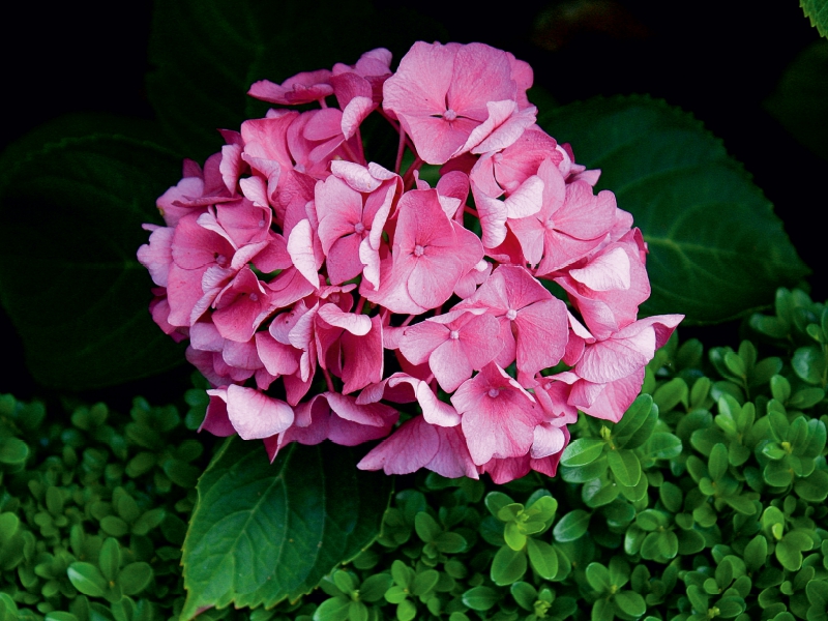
- the pale pink petal at (x=362, y=356) to the hydrangea flower head at (x=407, y=270) straight line (centimeters): 3
- the hydrangea flower head at (x=407, y=270) width across (centimeters): 15
- the individual pink floret at (x=448, y=95) est. width (centimeters): 4
